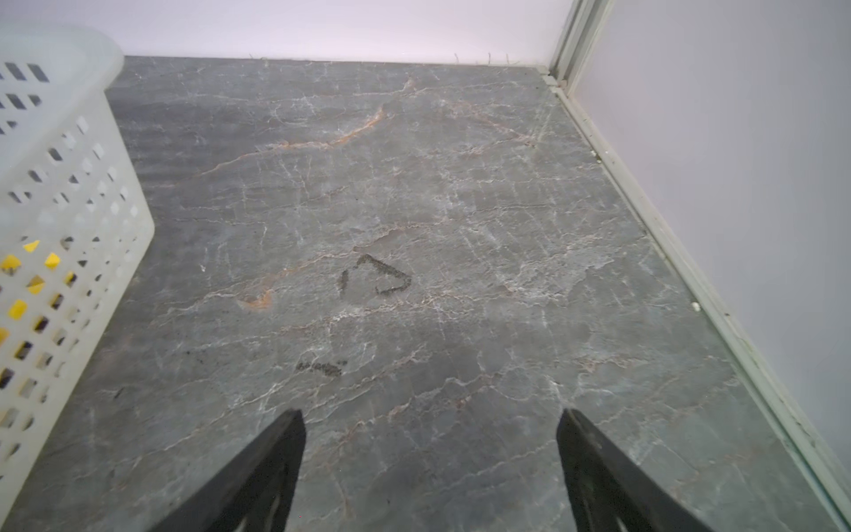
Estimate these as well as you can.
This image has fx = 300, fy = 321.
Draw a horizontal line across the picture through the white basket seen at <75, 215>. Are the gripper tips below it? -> yes
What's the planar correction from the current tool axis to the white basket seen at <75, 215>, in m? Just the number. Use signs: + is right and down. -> -0.172, -0.038
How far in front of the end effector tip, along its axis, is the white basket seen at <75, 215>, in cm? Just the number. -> 7.9
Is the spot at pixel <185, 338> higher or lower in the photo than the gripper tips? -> higher
